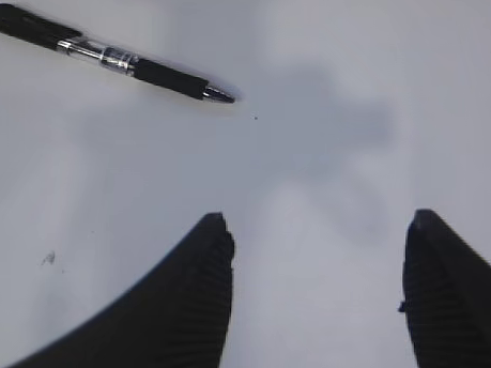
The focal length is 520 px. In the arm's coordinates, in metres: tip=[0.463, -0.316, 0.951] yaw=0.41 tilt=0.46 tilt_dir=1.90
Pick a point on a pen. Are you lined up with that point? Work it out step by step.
Pen: pixel (3, 18)
Spot straight below the gripper: (298, 173)
Offset right in the picture ≈ -0.155 m
Offset up in the picture ≈ 0.084 m
Picture right, in the arm's axes = (cos(yaw), sin(yaw)) = (cos(0.41), sin(0.41)) = (0.917, 0.399)
Picture up, in the arm's axes = (-sin(yaw), cos(yaw)) = (-0.399, 0.917)
Move = offset right × picture right + offset up × picture up = -0.155 × (0.917, 0.399) + 0.084 × (-0.399, 0.917) = (-0.176, 0.015) m
Goal = tip + move = (0.463, -0.316) + (-0.176, 0.015) = (0.287, -0.301) m
Length of the move = √((-0.176)² + 0.015²) = 0.177 m
Lined up (within 0.02 m)? 0.177 ≥ 0.02, so no
